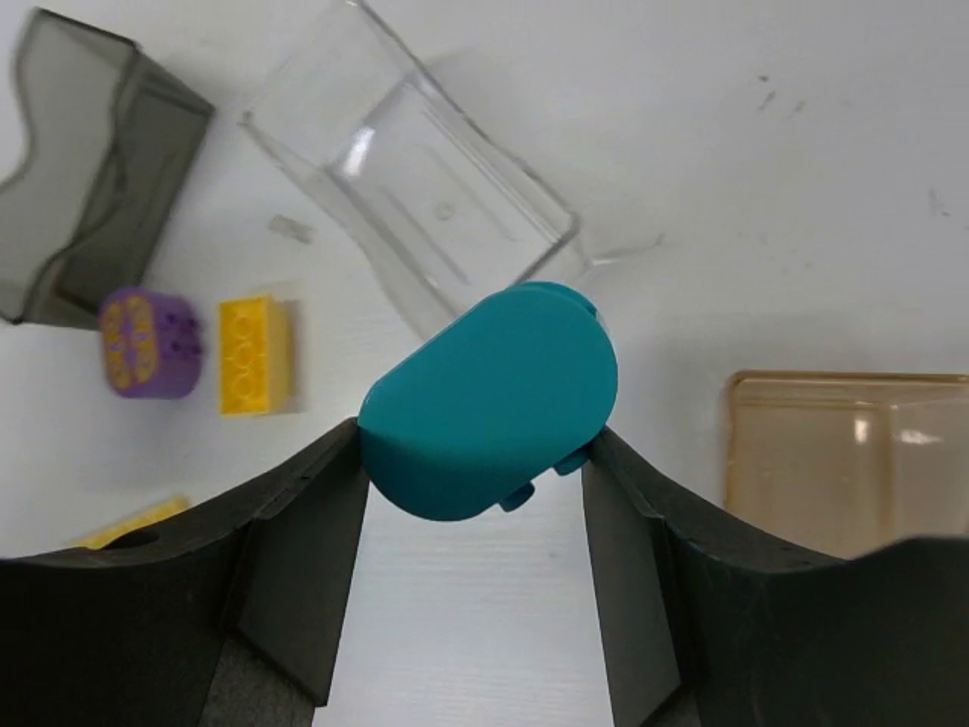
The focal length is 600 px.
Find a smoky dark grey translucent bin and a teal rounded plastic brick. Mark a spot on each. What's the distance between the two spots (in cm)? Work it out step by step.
Smoky dark grey translucent bin: pixel (91, 167), depth ~ 37.9 cm
Teal rounded plastic brick: pixel (492, 397), depth ~ 12.9 cm
Offset in the image plane ~ 29.2 cm
Depth offset = 37.9 - 12.9 = 25.0 cm
Distance = sqrt(offset in the image plane**2 + depth offset**2) = sqrt(29.2**2 + 25.0**2) = 38.4 cm
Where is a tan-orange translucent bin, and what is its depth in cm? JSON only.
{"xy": [848, 455], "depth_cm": 25.4}
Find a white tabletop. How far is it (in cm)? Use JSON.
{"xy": [788, 227], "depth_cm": 27.1}
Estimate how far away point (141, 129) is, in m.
0.320
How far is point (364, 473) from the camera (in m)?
0.138
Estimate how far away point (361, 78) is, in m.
0.336
